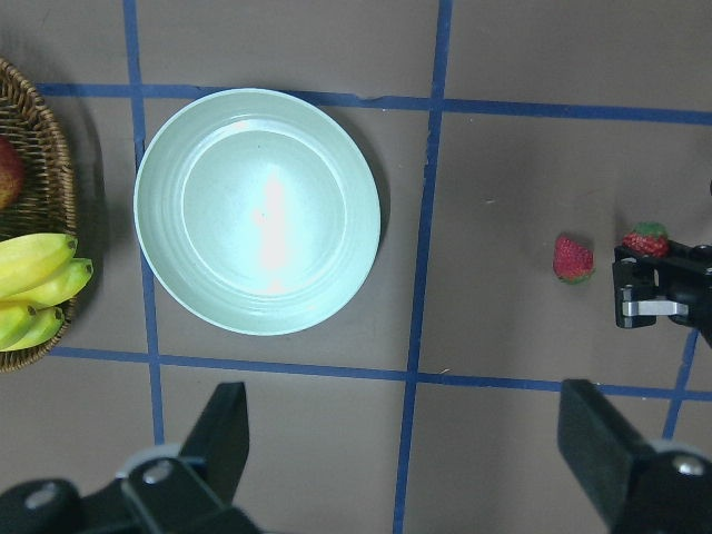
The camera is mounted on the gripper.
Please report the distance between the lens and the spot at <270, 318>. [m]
0.442 m.
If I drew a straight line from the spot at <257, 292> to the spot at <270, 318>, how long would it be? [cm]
2.6 cm.
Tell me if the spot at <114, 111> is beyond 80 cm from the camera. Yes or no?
No.
